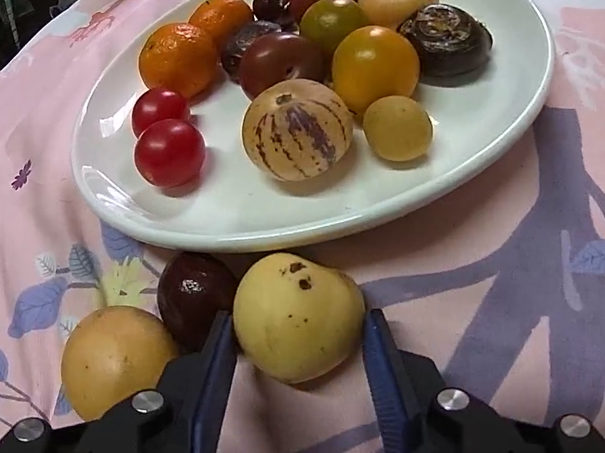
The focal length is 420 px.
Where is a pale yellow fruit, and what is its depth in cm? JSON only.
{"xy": [298, 313], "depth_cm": 10.8}
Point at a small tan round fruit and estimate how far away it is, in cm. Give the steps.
Pixel: (395, 124)
Edge pixels: (366, 139), (430, 118)
Size in pixels = √((430 − 366)² + (139 − 118)²) = 67 px
Real size ≈ 2.6 cm
Depth = focal length × real size / size in pixels = 420 × 2.6 / 67 = 16.3 cm
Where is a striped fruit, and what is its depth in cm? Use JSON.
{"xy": [298, 127], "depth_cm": 14.3}
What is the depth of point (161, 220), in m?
0.168
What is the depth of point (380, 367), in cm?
9.6
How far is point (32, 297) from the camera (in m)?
0.179
